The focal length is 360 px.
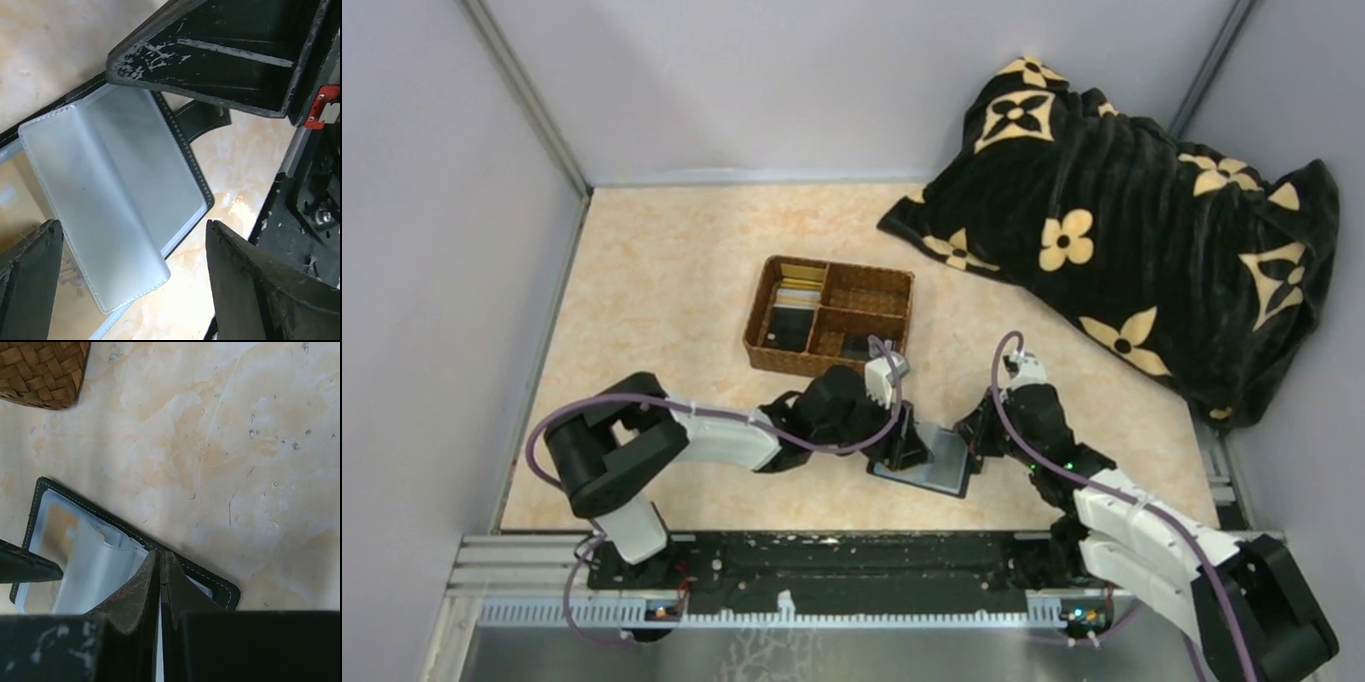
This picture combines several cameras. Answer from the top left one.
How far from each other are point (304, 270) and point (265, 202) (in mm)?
64

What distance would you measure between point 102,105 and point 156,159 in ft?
0.140

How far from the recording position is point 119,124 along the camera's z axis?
0.604 ft

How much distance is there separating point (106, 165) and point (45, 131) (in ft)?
0.098

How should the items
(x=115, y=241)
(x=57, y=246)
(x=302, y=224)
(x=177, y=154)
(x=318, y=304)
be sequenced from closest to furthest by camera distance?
1. (x=318, y=304)
2. (x=57, y=246)
3. (x=115, y=241)
4. (x=177, y=154)
5. (x=302, y=224)

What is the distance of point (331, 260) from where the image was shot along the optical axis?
0.324 m

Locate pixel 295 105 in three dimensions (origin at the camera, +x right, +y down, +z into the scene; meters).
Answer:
(0.051, -0.026, 0.155)

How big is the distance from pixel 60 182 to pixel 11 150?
2.4cm

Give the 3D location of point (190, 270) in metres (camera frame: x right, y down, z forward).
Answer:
(0.012, 0.062, 0.223)

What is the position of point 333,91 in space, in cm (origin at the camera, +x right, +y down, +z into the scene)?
(6.1, -2.9, 14.5)

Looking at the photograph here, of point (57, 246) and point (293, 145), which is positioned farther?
point (293, 145)

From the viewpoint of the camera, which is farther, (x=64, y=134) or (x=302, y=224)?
(x=302, y=224)

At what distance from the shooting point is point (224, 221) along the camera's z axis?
24.7cm

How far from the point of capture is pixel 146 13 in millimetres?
214

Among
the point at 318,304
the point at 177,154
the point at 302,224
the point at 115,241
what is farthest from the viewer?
the point at 302,224

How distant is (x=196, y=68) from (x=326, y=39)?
0.168ft

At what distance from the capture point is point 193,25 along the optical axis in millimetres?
149

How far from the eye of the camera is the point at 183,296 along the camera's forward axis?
21.8 cm

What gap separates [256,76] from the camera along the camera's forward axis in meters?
0.163

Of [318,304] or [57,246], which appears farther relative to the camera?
[57,246]

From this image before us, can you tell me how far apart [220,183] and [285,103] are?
0.324 feet

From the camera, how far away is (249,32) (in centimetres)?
15.2

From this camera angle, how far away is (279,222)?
28.7 cm
